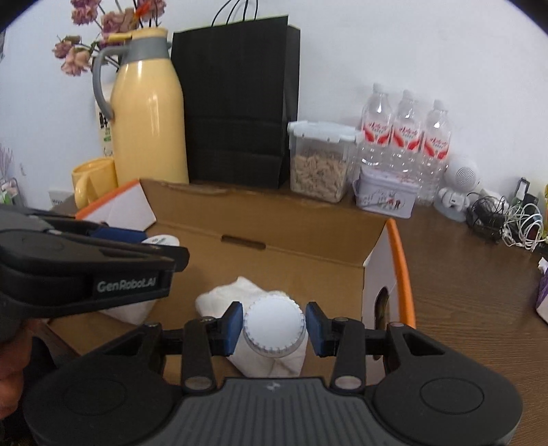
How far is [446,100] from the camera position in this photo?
1.212 feet

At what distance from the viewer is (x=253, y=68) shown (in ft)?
1.181

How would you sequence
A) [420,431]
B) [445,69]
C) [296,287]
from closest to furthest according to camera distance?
[420,431], [296,287], [445,69]

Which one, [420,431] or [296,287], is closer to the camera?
[420,431]

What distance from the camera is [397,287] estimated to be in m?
0.173

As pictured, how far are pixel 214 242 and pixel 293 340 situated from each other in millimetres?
218

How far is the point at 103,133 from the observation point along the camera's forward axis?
0.425 meters

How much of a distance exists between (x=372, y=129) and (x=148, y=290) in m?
0.467

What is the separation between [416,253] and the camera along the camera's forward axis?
32.4cm

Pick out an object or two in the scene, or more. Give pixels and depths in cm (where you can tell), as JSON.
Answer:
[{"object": "white cloth", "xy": [223, 298]}, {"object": "bench", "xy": [473, 302], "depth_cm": 24.3}]

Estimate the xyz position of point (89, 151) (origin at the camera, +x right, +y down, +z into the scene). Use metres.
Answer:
(-0.672, -0.347, 0.696)

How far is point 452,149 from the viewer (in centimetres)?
41.9

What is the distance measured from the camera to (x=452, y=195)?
0.432 m

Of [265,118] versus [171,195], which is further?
[265,118]

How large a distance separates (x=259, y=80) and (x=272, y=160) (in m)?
0.150

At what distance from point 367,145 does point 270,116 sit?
0.617 ft

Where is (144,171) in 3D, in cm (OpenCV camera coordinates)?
(-21.6, -12.6, 37.2)

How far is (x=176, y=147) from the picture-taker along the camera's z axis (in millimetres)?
393
